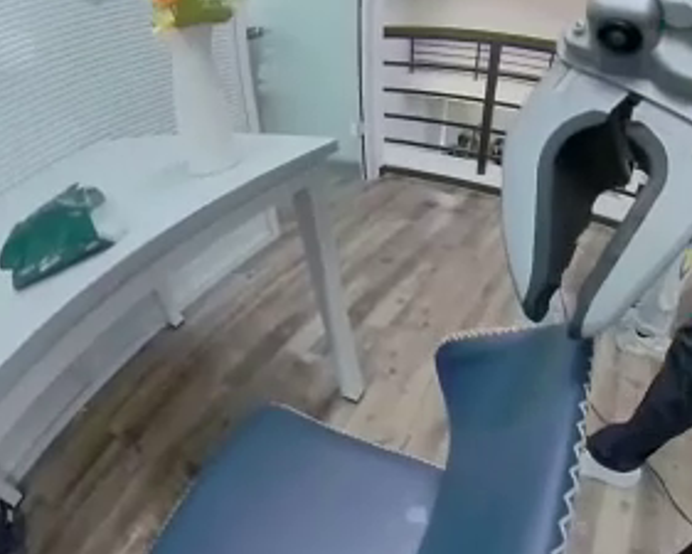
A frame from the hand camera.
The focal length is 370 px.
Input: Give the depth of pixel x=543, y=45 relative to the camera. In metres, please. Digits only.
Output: 1.931
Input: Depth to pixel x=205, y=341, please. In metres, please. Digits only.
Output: 1.547
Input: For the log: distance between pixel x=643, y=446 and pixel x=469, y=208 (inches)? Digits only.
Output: 70.7
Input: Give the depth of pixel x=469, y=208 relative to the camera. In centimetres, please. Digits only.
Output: 224.5
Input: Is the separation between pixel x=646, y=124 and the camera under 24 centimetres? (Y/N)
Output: Y
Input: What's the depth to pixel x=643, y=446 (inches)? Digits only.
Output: 26.3
